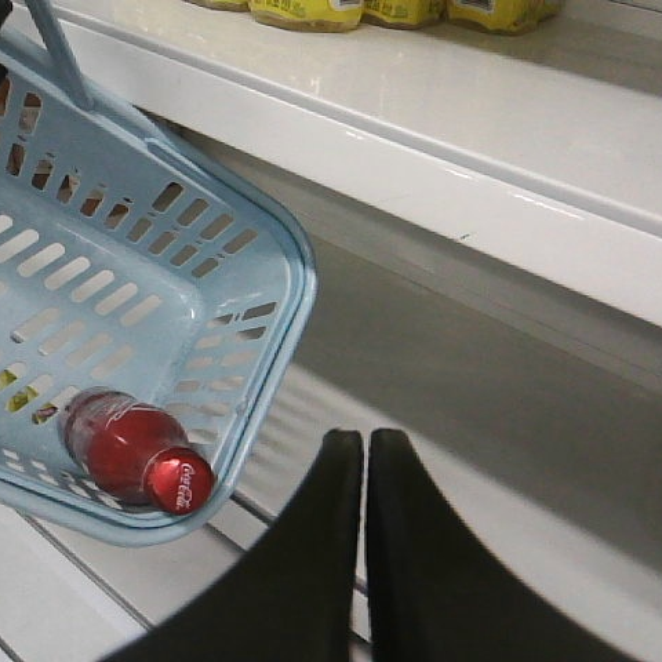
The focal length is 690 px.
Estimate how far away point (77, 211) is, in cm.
44.3
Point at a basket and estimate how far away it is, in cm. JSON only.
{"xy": [10, 276], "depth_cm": 43.0}
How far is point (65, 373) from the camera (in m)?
0.423
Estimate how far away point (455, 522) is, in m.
0.087
